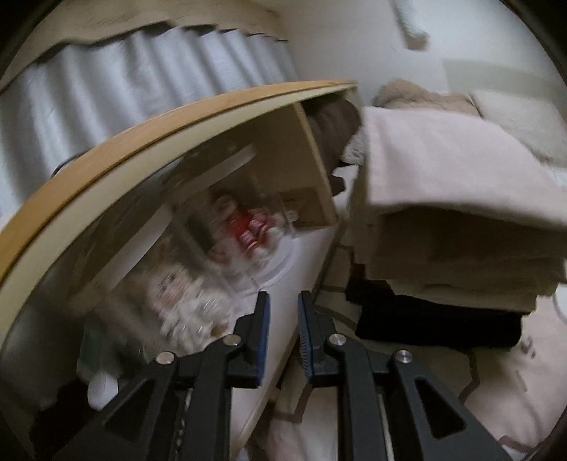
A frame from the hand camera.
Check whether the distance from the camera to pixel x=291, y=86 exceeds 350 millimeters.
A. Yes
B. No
B
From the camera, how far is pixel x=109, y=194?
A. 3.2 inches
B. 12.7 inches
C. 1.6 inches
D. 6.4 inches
A
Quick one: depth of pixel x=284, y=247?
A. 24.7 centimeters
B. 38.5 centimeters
B
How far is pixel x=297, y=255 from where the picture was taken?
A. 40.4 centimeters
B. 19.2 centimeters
A
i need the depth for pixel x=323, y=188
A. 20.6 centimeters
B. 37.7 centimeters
B
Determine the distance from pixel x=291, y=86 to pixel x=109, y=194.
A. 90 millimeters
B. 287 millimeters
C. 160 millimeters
B
